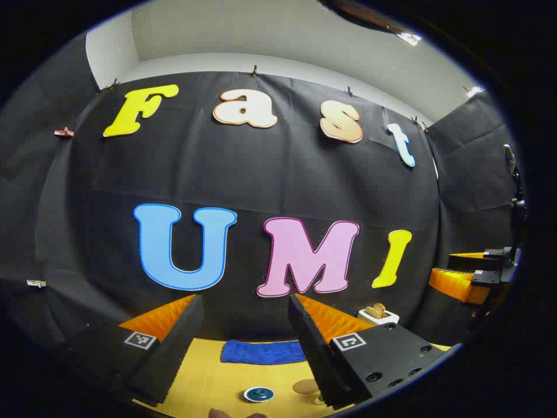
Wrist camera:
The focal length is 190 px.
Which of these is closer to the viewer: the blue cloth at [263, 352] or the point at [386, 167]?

The blue cloth at [263, 352].

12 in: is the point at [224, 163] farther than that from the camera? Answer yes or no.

Yes.

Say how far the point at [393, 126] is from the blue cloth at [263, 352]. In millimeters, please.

1353 mm.

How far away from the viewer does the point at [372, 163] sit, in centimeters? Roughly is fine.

69 cm.

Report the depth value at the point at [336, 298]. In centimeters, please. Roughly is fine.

64 cm.

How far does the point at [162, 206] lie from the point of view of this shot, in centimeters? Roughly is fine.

49 cm.

